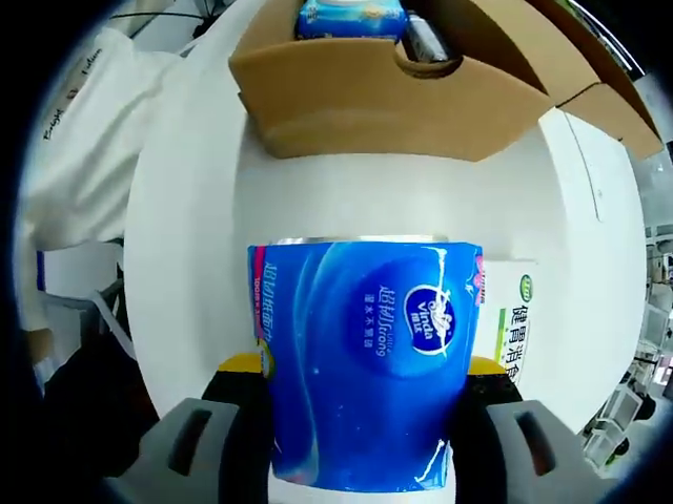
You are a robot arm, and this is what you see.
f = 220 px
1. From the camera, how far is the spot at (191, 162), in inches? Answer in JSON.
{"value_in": 5.3}
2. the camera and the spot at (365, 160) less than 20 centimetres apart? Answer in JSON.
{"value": true}
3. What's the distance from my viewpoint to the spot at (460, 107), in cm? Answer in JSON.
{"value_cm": 8.3}
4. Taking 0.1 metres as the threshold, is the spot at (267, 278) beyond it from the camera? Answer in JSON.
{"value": false}
